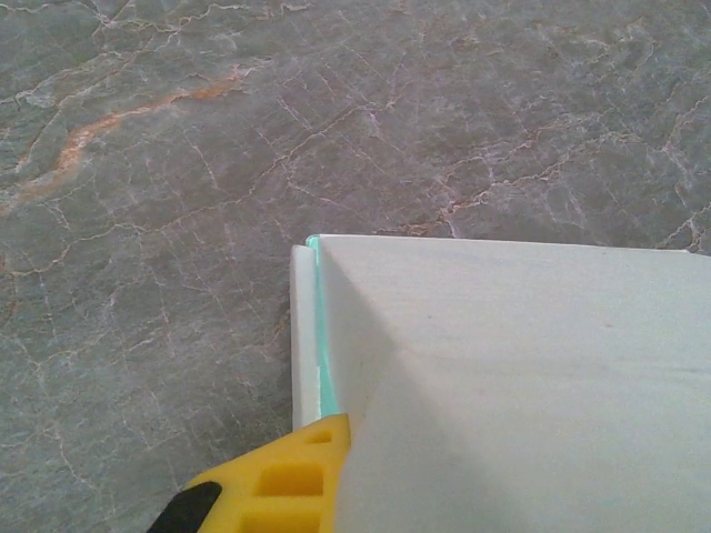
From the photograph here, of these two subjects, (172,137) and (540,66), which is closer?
(172,137)

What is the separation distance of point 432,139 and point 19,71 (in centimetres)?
17.8

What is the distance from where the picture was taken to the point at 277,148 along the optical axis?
19.0cm

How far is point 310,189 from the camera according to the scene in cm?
18.8

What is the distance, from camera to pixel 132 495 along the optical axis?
0.14 m

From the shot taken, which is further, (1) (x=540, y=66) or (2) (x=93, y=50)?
(1) (x=540, y=66)

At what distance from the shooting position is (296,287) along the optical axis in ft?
0.55

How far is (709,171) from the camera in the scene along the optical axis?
244 mm

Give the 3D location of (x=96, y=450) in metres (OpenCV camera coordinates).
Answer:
(-0.084, 0.060, 0.142)

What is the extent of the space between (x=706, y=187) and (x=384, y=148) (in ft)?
0.61

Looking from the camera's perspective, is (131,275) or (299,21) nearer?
(131,275)

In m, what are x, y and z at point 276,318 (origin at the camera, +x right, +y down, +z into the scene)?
(-0.028, 0.019, 0.168)

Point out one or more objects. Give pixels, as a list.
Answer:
- pale card panel (522, 379)

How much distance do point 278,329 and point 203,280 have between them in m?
0.03

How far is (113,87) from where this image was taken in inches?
7.20

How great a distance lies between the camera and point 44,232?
0.16 meters

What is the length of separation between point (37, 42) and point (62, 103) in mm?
32

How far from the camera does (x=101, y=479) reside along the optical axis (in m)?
0.14
